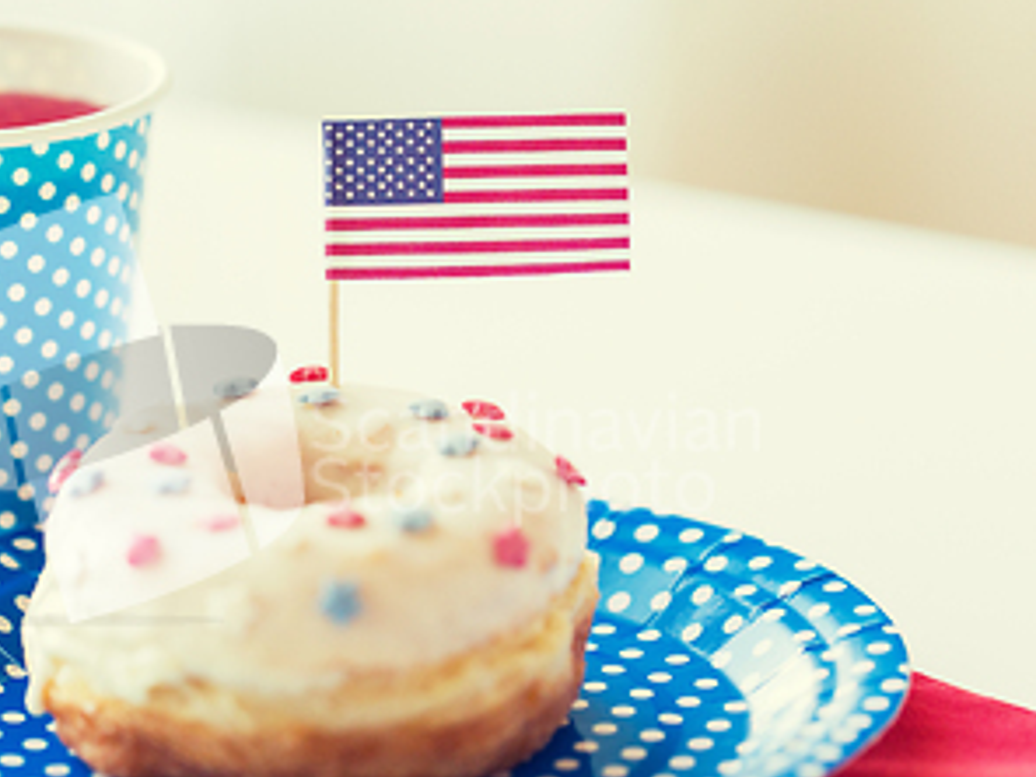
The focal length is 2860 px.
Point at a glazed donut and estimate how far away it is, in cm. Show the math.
Location: (316, 600)
Endpoints: (22, 628), (596, 572)
Size in pixels = √((596 − 22)² + (628 − 572)²) = 577 px
True size ≈ 9.0 cm
Distance from the camera = focal length × true size ÷ size in pixels = 2860 × 9.0 ÷ 577 = 44.6 cm
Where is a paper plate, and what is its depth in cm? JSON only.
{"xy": [621, 764], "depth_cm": 45.6}
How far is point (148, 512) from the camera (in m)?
0.45
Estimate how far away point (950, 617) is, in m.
0.52
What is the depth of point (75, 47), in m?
0.56
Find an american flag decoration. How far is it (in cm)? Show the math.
Location: (474, 197)
Endpoints: (327, 201), (624, 190)
Size in pixels = √((624 − 327)² + (201 − 190)²) = 297 px
True size ≈ 5.3 cm
Distance from the camera = focal length × true size ÷ size in pixels = 2860 × 5.3 ÷ 297 = 51.0 cm
